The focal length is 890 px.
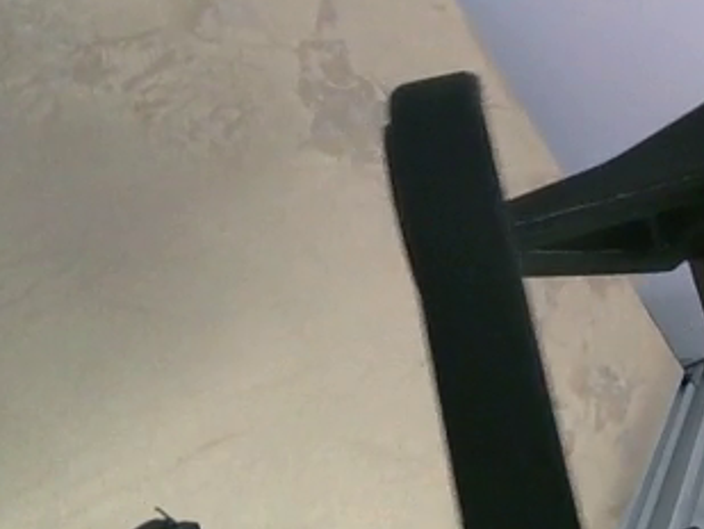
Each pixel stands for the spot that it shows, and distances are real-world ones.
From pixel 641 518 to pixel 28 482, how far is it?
0.384 metres

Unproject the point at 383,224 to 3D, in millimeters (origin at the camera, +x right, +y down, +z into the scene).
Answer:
(18, -21, 479)

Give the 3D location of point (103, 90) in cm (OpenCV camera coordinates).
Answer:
(-10.0, -7.2, 38.4)

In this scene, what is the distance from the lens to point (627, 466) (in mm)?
557

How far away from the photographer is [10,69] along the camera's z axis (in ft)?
1.166

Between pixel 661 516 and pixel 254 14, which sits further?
pixel 661 516

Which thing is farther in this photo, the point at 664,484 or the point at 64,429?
the point at 664,484

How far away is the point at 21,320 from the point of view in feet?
1.039

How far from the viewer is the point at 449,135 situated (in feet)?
0.345

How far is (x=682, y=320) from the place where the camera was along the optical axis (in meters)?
0.728

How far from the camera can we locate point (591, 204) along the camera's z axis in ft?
0.531

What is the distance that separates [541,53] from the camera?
2.305 ft

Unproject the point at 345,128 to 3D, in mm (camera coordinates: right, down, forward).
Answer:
(-3, -74, 491)

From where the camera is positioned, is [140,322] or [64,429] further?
[140,322]

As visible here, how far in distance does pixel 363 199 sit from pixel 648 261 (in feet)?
0.924

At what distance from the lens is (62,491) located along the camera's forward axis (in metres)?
0.302

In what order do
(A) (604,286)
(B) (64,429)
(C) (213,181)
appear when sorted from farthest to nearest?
(A) (604,286) → (C) (213,181) → (B) (64,429)

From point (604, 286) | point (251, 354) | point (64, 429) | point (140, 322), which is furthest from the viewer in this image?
point (604, 286)

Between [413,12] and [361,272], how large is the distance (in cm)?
23.3

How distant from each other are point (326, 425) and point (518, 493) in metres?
0.308

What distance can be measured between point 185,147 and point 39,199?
0.255 ft

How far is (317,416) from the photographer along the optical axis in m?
0.390

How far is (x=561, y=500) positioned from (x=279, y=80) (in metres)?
0.402
